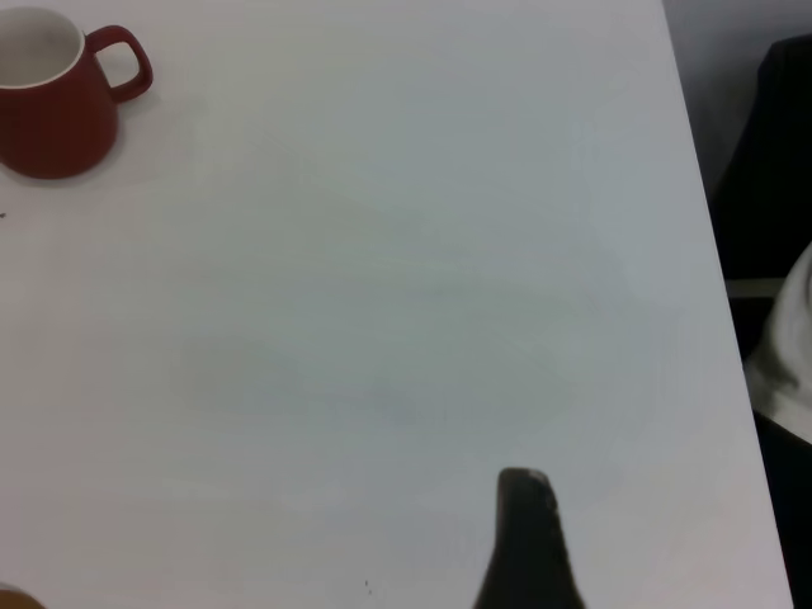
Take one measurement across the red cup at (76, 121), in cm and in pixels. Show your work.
Actual size: about 10.1 cm
Edge pixels: (76, 27), (76, 174)
Size in pixels = 174 - 27 = 147 px
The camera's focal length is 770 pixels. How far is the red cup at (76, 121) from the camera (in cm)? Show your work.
Distance from the camera = focal length * actual size / size in pixels = 770 * 10.1 / 147 = 52.9 cm
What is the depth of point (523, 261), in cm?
56.2
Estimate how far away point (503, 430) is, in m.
0.495
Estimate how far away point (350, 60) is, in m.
0.649
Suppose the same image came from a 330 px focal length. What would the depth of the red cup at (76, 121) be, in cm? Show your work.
Distance from the camera = focal length * actual size / size in pixels = 330 * 10.1 / 147 = 22.7 cm
